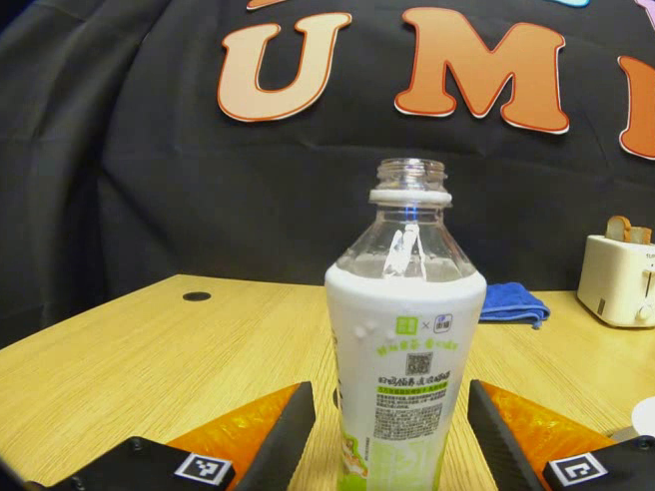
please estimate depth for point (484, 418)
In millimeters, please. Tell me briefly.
In this image, the depth of point (484, 418) is roughly 100 mm.
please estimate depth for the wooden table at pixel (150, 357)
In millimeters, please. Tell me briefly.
In this image, the depth of the wooden table at pixel (150, 357) is roughly 297 mm.
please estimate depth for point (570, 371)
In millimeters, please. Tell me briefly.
In this image, the depth of point (570, 371) is roughly 243 mm.
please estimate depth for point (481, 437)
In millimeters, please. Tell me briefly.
In this image, the depth of point (481, 437) is roughly 98 mm.
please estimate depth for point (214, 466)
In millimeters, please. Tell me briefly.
In this image, the depth of point (214, 466) is roughly 66 mm.
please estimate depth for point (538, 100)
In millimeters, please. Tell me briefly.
In this image, the depth of point (538, 100) is roughly 469 mm.
